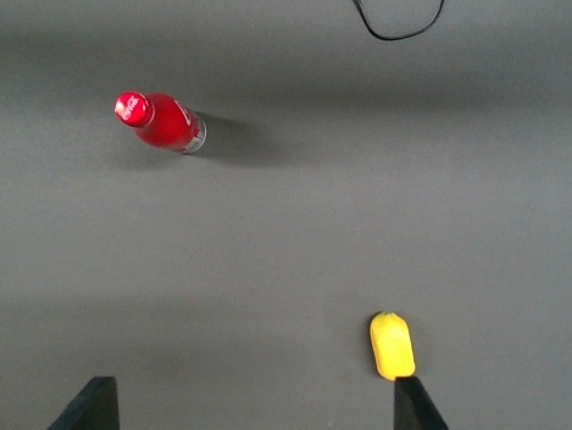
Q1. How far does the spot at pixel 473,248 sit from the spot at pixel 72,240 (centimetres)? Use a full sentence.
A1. The distance separating the spot at pixel 72,240 and the spot at pixel 473,248 is roughly 50.8 cm.

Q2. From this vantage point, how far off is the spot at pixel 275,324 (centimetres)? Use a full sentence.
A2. The camera is separated from the spot at pixel 275,324 by 62.2 cm.

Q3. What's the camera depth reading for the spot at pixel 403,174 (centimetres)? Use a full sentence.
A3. The picture puts the spot at pixel 403,174 at a depth of 60.6 cm.

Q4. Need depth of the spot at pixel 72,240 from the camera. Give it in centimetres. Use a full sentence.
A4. Measured from the camera, the spot at pixel 72,240 is 61.3 cm away.

